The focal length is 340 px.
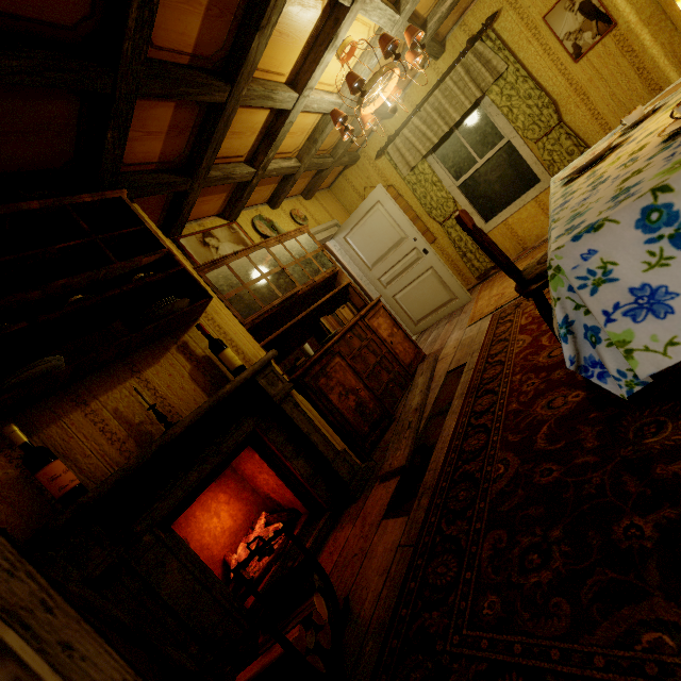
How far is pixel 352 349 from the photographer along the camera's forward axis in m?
3.48

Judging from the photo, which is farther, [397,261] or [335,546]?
[397,261]

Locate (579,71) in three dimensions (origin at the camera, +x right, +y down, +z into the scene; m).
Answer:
(2.76, -3.10, 3.93)

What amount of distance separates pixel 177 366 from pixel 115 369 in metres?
0.35

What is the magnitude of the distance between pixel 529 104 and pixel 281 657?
18.4 ft

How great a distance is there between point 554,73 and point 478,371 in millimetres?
3896

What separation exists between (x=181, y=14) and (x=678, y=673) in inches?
127

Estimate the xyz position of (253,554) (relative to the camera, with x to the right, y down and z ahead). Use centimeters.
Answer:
(-42, 104, 165)

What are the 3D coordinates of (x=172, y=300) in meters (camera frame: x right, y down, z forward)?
(-1.08, -0.26, 2.20)

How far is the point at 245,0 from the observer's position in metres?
2.07

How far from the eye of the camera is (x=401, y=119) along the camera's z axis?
5.00m

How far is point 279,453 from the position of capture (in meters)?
2.41

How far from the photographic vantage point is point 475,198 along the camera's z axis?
201 inches

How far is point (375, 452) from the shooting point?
2.92 metres

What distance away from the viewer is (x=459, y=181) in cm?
506

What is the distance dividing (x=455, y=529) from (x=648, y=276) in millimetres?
1301

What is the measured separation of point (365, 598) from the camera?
162cm

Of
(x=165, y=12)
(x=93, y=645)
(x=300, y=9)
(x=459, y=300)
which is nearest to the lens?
(x=93, y=645)

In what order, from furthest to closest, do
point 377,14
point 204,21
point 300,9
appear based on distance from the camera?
point 377,14
point 300,9
point 204,21

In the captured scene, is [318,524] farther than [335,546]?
Yes

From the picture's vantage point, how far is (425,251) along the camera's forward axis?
4844mm

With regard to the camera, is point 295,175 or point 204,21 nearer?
point 204,21

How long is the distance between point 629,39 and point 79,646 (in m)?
5.91
